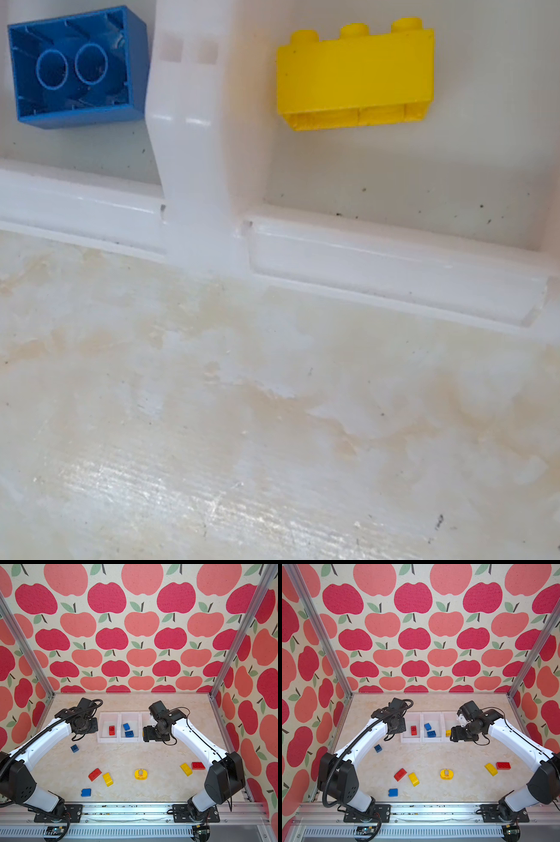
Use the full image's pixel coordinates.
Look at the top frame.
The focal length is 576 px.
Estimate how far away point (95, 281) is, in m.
0.251
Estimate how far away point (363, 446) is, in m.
0.233
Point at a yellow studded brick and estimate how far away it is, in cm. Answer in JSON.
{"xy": [354, 73], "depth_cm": 17.7}
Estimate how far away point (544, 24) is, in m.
0.190
